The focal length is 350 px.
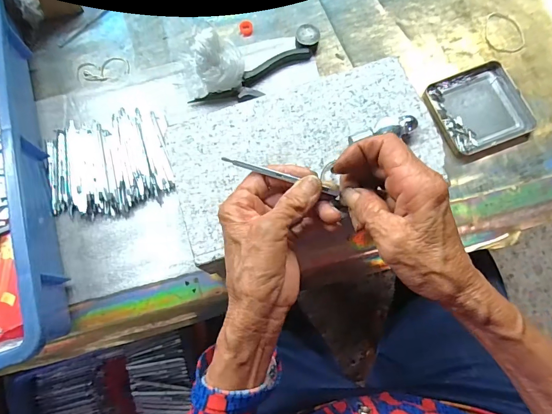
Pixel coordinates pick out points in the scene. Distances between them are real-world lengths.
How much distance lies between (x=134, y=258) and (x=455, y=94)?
42.3cm

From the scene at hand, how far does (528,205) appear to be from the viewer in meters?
0.398

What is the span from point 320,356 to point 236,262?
0.270m

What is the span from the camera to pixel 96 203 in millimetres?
395

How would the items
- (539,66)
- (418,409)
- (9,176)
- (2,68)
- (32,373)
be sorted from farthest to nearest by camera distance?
(32,373) > (539,66) > (2,68) > (9,176) > (418,409)

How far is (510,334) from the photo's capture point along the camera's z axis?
22.1cm

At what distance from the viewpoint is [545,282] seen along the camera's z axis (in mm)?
888

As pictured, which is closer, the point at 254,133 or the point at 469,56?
the point at 254,133

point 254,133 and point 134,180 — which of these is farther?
point 134,180

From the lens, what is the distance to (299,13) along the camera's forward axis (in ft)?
1.558

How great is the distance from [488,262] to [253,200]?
390 mm

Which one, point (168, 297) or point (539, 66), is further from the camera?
point (539, 66)

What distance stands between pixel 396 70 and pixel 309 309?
65.1cm

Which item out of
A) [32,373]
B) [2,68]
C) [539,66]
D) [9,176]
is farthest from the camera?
[32,373]

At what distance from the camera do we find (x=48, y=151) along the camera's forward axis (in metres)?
0.428

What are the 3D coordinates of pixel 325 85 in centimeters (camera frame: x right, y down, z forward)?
(4.8, -12.0, 35.0)

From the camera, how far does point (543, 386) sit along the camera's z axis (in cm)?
23.0

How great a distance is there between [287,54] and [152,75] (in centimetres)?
17.4

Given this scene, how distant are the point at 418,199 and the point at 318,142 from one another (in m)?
0.142

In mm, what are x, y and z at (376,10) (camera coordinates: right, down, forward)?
(134, -261, 472)

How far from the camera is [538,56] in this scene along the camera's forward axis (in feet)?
1.444

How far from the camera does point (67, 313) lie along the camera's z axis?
367mm

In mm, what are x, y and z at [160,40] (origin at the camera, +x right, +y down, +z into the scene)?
(-155, -223, 474)
